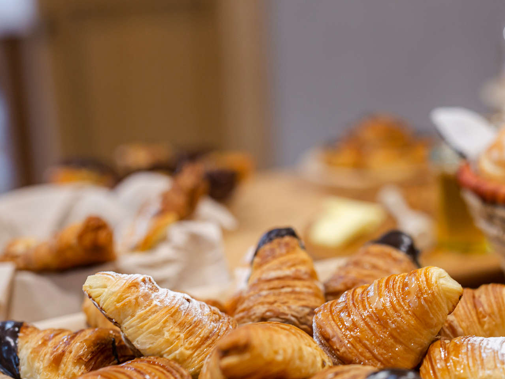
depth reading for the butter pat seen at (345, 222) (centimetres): 96.3
